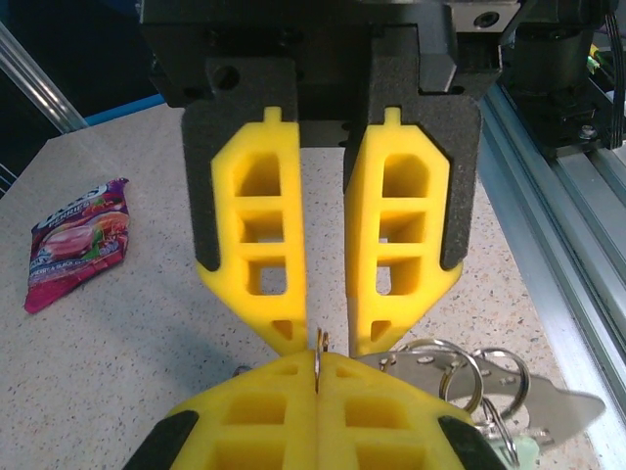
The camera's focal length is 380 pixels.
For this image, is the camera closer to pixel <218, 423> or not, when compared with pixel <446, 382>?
yep

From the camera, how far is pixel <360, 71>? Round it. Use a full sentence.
Pixel <360, 71> sits 0.10 m from the camera.

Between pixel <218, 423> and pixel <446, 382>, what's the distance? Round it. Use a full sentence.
In the real scene, pixel <218, 423> and pixel <446, 382> are separated by 0.07 m, point to point.

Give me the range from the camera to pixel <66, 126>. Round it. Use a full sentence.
The range from the camera to pixel <66, 126> is 0.75 m.

